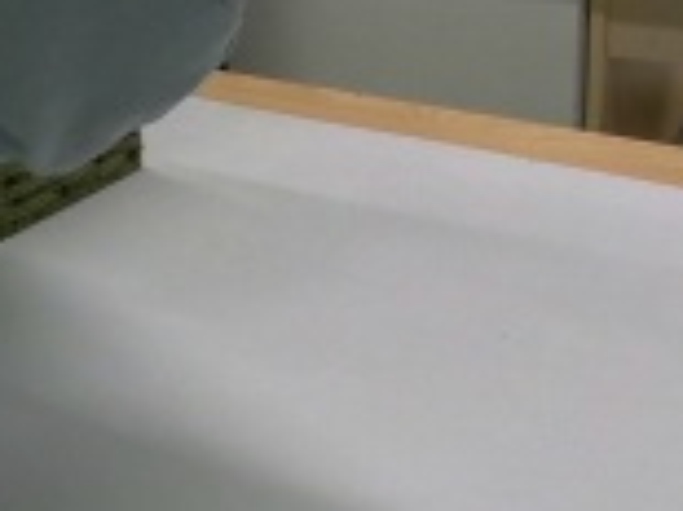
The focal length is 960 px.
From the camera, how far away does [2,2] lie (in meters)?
0.26

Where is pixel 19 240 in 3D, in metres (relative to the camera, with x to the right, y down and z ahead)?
(-0.153, -0.007, 0.456)

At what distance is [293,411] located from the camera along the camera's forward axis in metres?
0.33

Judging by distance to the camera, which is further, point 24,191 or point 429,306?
point 24,191

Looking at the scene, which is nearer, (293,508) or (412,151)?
(293,508)

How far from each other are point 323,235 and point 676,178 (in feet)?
0.66

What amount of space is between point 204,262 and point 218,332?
5.9cm

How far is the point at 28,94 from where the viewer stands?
26.8 cm

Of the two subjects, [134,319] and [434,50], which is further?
[434,50]

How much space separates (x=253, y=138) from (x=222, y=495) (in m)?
0.30

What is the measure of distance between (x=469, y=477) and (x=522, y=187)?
207 millimetres

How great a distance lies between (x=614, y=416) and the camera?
0.31 metres

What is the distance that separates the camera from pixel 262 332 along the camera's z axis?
0.37 m

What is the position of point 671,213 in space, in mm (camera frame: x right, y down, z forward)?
(148, -19, 428)

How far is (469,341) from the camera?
354mm

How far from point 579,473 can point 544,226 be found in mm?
160

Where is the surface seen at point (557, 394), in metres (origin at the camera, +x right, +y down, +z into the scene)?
(0.072, 0.046, 0.322)

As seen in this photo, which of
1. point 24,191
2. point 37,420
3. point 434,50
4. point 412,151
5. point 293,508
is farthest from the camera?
point 434,50

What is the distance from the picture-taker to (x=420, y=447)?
1.001 feet

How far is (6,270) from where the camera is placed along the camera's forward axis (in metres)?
0.43

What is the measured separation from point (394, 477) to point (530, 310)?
0.10 m

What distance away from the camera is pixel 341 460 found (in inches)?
11.90

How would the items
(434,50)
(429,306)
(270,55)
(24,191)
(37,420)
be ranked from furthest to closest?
(270,55) > (434,50) > (24,191) > (429,306) > (37,420)
